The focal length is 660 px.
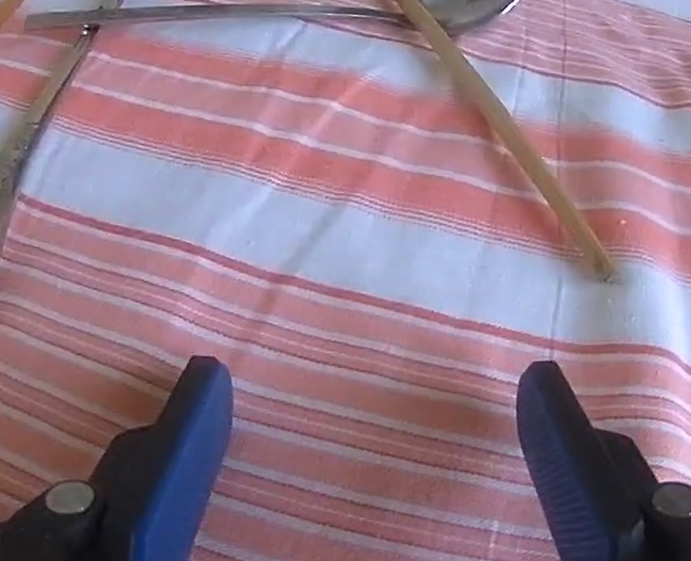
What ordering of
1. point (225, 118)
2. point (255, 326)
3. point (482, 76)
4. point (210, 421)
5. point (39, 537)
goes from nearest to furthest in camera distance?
point (39, 537) → point (210, 421) → point (255, 326) → point (225, 118) → point (482, 76)

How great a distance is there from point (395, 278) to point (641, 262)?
64 mm

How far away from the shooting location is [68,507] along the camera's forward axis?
0.076m

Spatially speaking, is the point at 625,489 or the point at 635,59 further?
the point at 635,59

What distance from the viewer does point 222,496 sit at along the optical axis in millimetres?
114

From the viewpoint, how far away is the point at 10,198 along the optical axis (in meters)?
0.152

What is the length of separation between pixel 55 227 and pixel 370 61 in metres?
0.112

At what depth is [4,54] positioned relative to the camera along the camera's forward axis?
19.1cm

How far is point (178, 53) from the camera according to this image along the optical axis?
19.9 cm

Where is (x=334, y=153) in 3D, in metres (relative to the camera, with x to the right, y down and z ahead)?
(-0.003, -0.034, 0.174)

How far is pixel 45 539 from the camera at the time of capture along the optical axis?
0.070 metres

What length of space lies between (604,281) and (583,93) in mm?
81

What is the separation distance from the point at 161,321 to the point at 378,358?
0.152 ft

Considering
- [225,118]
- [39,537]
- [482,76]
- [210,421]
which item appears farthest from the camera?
[482,76]

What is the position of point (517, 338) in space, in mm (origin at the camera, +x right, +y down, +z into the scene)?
(38, 13, 141)

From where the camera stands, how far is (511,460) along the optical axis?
123mm

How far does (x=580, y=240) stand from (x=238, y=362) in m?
0.090

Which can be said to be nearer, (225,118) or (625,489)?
(625,489)

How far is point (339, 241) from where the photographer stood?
0.155 meters

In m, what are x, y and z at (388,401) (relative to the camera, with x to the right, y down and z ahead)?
(0.008, 0.024, 0.130)

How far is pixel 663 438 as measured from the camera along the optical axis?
0.406 ft

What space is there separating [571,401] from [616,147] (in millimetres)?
110

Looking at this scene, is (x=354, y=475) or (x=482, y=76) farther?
(x=482, y=76)
